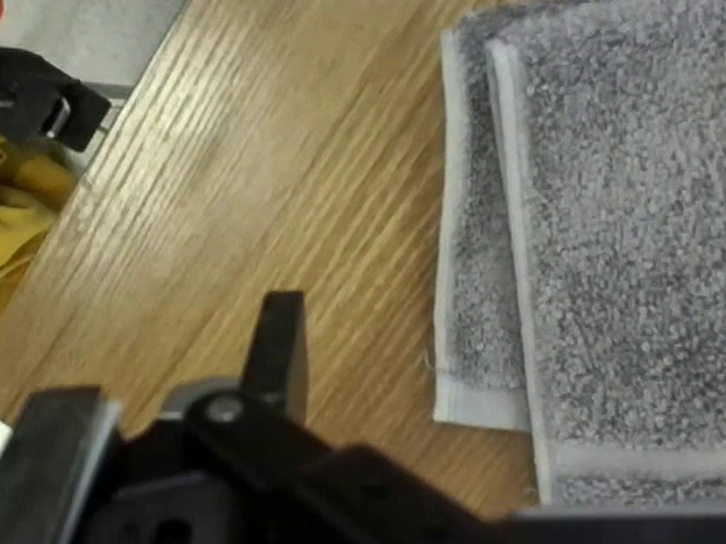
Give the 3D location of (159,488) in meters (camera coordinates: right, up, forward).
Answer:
(-0.026, -0.028, 0.112)

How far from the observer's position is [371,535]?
0.084m

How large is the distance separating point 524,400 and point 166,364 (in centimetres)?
12.0

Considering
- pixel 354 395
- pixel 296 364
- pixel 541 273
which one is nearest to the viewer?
pixel 296 364

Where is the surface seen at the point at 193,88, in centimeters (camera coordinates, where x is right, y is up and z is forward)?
(-5.4, 5.9, 27.4)

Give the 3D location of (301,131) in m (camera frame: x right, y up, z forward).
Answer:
(-0.019, 0.045, 0.273)

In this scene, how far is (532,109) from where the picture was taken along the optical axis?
0.238 metres

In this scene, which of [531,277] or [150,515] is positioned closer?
[150,515]

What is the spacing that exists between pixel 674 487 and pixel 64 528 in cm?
21.8

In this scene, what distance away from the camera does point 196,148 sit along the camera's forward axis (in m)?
0.278

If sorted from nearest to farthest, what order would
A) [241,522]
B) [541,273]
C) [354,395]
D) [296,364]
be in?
1. [241,522]
2. [296,364]
3. [541,273]
4. [354,395]

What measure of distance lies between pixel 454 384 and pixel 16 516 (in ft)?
0.647

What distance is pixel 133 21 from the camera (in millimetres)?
1022

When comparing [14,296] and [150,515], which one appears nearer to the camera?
[150,515]

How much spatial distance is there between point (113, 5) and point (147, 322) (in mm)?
833

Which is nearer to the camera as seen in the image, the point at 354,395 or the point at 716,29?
the point at 716,29

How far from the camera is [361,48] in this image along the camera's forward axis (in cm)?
26.6

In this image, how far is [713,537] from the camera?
0.301 ft

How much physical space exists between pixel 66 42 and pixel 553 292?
922mm

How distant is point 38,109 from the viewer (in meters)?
0.287

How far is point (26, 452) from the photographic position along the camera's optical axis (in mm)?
105

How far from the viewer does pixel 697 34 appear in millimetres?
231

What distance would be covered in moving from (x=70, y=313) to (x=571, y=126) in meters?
0.176
